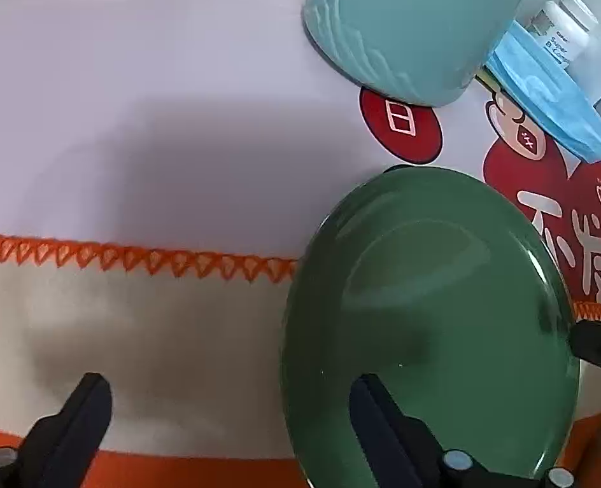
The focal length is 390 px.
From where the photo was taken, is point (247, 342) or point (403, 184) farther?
point (403, 184)

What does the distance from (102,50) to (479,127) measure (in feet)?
0.791

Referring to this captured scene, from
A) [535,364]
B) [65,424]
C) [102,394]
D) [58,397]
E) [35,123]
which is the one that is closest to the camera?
[65,424]

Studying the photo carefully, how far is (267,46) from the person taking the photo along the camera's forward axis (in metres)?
0.212

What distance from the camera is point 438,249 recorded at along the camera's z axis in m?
0.177

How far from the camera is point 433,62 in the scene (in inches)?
7.35

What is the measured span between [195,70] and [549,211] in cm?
24.7

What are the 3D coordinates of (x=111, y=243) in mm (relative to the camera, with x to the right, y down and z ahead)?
(-76, -1, 145)

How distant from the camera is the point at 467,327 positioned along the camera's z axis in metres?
0.176

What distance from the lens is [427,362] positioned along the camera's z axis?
164 mm

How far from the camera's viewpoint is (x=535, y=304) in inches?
7.29

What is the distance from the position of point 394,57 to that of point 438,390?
16.4cm

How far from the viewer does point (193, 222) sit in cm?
15.9

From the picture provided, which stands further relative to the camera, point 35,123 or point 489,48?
point 489,48

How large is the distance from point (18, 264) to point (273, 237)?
0.359 feet

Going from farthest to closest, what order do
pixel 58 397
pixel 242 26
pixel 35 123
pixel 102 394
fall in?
pixel 242 26
pixel 35 123
pixel 58 397
pixel 102 394

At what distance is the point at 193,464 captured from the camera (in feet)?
0.409

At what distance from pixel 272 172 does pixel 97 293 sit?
0.094 m

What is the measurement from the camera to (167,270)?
0.148 m

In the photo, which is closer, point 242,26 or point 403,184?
point 403,184

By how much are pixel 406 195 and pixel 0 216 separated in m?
0.180

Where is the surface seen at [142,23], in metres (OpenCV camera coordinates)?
(-0.087, -0.136, 0.195)

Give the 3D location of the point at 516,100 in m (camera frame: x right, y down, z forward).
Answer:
(0.175, -0.115, 0.263)
